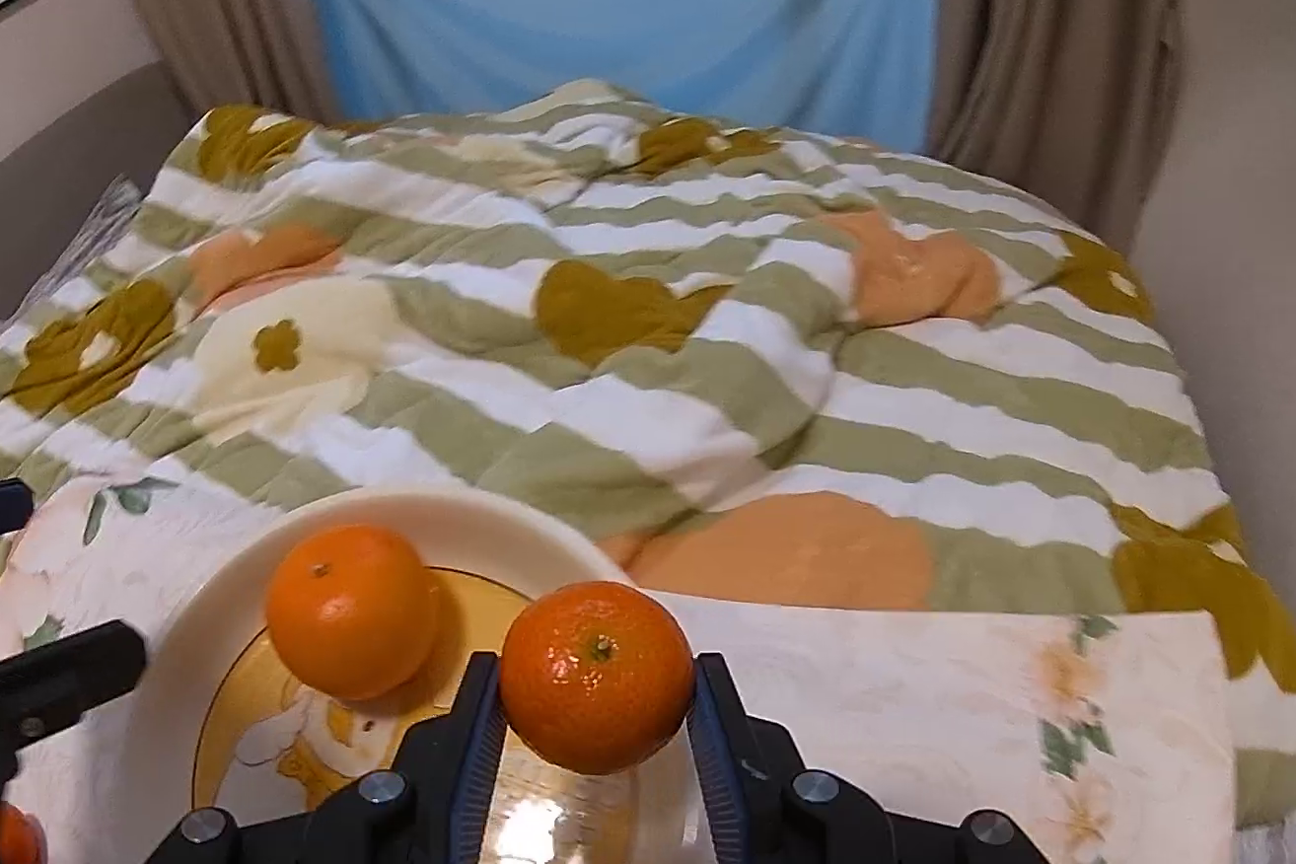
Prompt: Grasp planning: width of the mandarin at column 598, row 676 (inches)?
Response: About 1.4 inches.

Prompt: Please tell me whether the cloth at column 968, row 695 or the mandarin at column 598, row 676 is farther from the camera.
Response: The cloth.

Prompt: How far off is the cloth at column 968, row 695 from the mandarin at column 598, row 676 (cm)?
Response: About 15.9 centimetres.

